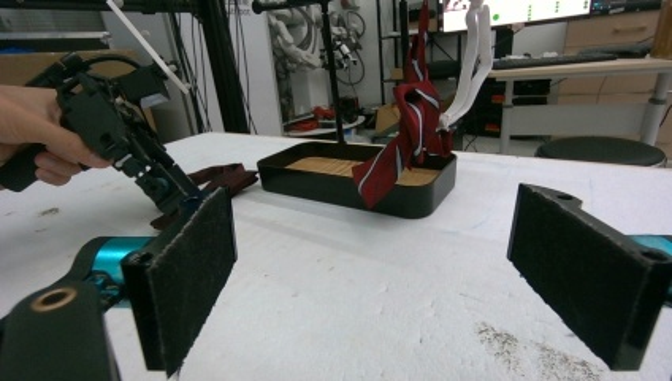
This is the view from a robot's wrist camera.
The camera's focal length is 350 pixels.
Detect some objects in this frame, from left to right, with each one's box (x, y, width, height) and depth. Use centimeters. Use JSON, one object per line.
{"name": "white desk", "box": [0, 133, 672, 248], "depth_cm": 21.5}
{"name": "dark red cloth", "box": [151, 164, 107, 66], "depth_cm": 37.4}
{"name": "black rectangular tray", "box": [257, 141, 199, 78], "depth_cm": 28.5}
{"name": "white desk", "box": [287, 116, 78, 22], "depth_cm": 294.3}
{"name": "dark red cloth", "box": [352, 0, 100, 208], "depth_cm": 25.0}
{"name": "cardboard box", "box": [376, 105, 23, 28], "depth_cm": 270.0}
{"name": "cardboard box", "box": [409, 17, 30, 18], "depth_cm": 277.6}
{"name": "white desk", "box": [490, 59, 182, 95], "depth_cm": 146.1}
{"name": "black round stool", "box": [536, 137, 131, 30], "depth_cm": 102.5}

